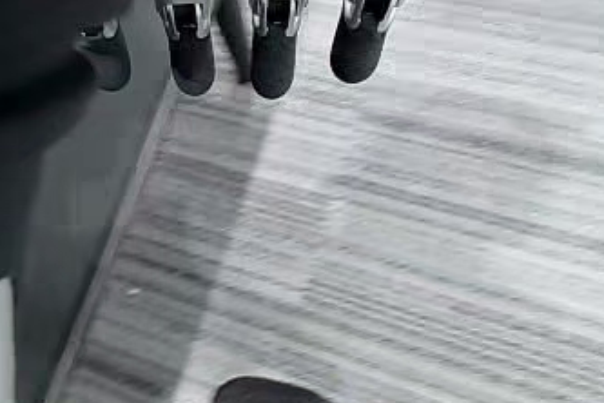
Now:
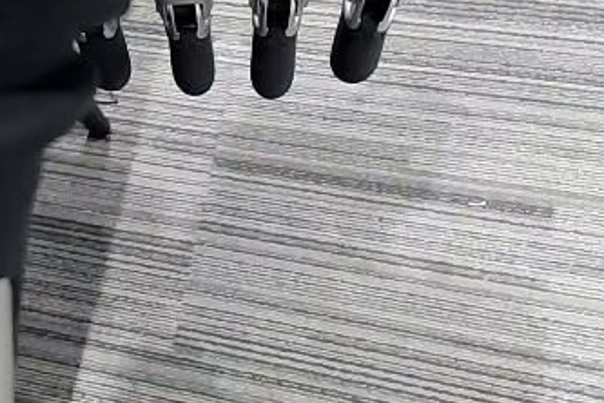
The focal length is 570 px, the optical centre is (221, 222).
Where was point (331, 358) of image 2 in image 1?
[471, 331]
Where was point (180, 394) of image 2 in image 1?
[305, 348]
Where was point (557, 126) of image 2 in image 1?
out of view
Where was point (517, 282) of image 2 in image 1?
out of view
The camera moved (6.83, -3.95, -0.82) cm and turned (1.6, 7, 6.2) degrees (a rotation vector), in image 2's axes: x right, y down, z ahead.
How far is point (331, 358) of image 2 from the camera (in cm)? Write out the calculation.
Match in image 1: (471, 331)
Lens distortion: small
Corrected for the turn = (471, 331) rotated by (-1.6, -7, -6.2) degrees = (403, 319)
Parallax in x = 403 − 331 = 72 px
Pixels from centre = 403 − 221 = 182 px
Depth = (focal length × move right − pixels from centre × move ahead) ÷ parallax = (570 × 6.83 − 182 × (-0.82)) ÷ 72 = (3893.1 − (-149.24)) ÷ 72 = 4042.34 ÷ 72 = 56.1 cm
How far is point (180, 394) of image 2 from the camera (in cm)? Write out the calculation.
Match in image 1: (305, 348)
Lens distortion: small
Corrected for the turn = (305, 348) rotated by (-1.6, -7, -6.2) degrees = (249, 357)
Parallax in x = 249 − 180 = 69 px
Pixels from centre = 249 − 221 = 28 px
Depth = (focal length × move right − pixels from centre × move ahead) ÷ parallax = (570 × 6.83 − 28 × (-0.82)) ÷ 69 = (3893.1 − (-22.96)) ÷ 69 = 3916.06 ÷ 69 = 56.8 cm
